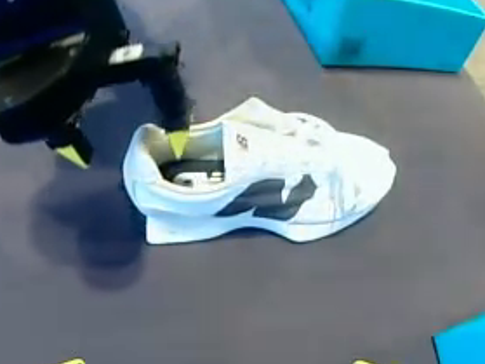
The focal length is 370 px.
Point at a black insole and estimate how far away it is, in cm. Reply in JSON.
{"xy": [190, 164], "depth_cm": 36.5}
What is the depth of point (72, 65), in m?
0.16
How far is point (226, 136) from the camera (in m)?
0.30
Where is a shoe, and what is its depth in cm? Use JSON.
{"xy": [263, 168], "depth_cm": 30.4}
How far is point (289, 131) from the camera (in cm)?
32.7
